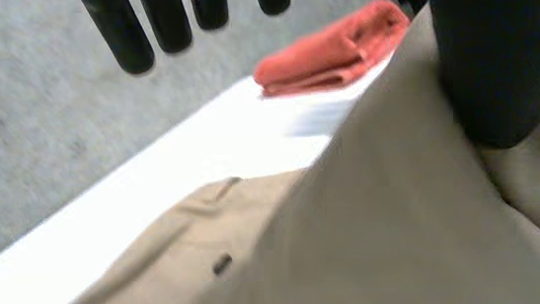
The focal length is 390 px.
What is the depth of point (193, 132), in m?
0.700
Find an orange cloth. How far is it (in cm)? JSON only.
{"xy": [333, 57], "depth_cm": 56.1}
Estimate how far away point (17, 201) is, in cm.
60.2
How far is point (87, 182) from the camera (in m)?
0.681
